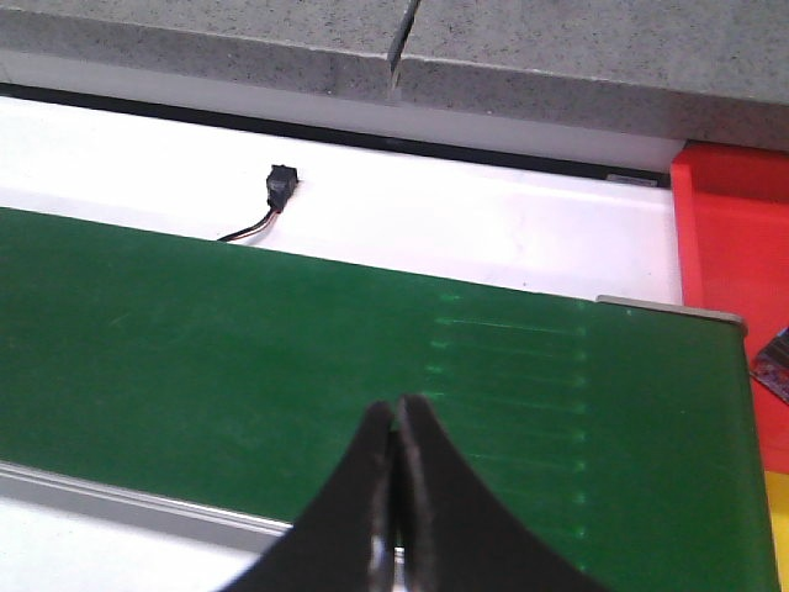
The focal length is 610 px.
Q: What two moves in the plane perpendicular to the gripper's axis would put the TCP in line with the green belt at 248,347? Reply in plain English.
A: To line the gripper up with the green belt at 248,347 in its own frame, it should move 80 mm left and 75 mm down.
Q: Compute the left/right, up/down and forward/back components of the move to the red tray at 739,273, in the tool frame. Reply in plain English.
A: In gripper coordinates, the offset from the fingertips to the red tray at 739,273 is 241 mm right, 75 mm down and 311 mm forward.
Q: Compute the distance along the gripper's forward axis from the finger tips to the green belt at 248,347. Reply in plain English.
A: Counting only the direction the gripper points, the green belt at 248,347 is ahead of the jaw tips by 191 mm.
